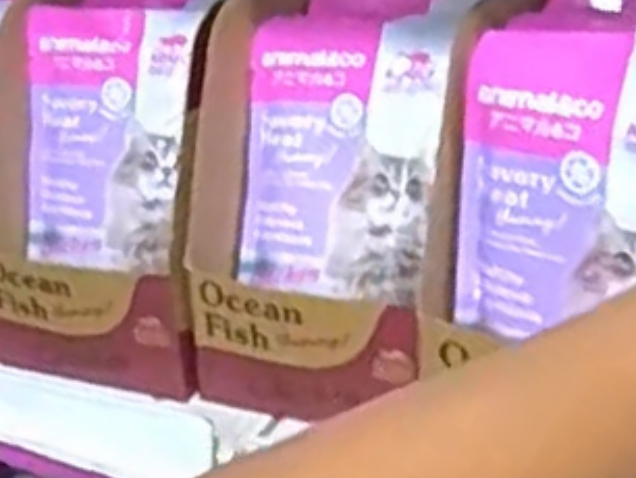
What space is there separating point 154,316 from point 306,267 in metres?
0.065

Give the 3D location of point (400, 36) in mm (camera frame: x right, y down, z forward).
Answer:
(33, -82, 492)

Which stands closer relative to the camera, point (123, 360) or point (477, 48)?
point (477, 48)

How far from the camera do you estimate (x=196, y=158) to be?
48.7cm

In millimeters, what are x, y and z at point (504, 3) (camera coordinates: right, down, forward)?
(73, -92, 481)

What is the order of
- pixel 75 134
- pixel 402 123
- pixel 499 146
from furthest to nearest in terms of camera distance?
pixel 75 134
pixel 402 123
pixel 499 146

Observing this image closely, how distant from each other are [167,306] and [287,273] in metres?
0.051

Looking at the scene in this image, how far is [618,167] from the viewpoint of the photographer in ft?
1.331

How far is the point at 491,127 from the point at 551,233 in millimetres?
44

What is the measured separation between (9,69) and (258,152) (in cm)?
12.0

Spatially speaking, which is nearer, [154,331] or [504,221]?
[504,221]

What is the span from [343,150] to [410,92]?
3.5 centimetres

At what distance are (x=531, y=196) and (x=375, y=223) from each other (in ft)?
0.251

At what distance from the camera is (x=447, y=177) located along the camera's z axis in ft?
1.464

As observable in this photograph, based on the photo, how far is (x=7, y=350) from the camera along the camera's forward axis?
541mm

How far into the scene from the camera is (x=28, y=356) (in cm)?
53.7

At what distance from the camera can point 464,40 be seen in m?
0.444

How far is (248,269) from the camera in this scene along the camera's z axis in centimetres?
51.2

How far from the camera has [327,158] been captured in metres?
0.493

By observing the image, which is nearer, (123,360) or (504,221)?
(504,221)

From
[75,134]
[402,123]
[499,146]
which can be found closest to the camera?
[499,146]

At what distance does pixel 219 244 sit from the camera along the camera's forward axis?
499 mm

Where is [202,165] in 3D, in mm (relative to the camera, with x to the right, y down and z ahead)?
(-46, -30, 489)
